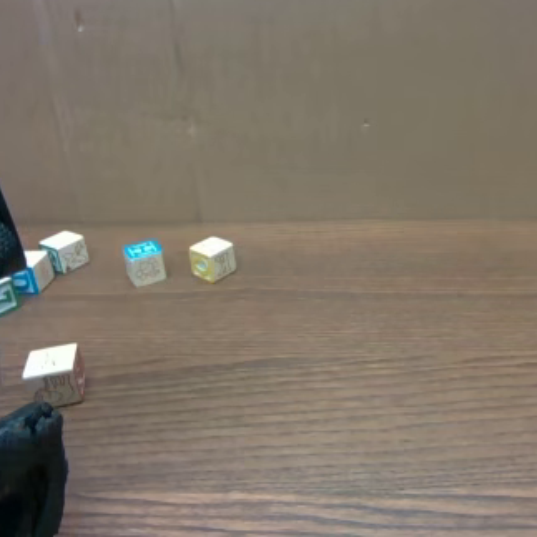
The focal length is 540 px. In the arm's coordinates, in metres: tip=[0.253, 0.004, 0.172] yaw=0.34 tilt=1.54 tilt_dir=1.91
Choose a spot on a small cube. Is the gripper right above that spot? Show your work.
Small cube: pixel (211, 256)
Spot straight below the gripper: below the picture
Error right in the picture: about -0.129 m
Error up in the picture: about 0.371 m
Picture right, in the arm's axes = (cos(yaw), sin(yaw)) = (cos(0.34), sin(0.34)) = (0.943, 0.333)
Picture up, in the arm's axes = (-sin(yaw), cos(yaw)) = (-0.333, 0.943)
Move = error right * picture right + error up * picture up = -0.129 * (0.943, 0.333) + 0.371 * (-0.333, 0.943) = (-0.245, 0.307) m
Target = tip + move = (0.253, 0.004) + (-0.245, 0.307) = (0.008, 0.311) m
Length of the move = sqrt((-0.245)^2 + 0.307^2) = 0.393 m
Lined up (within 0.02 m)? 0.393 >= 0.02, so no
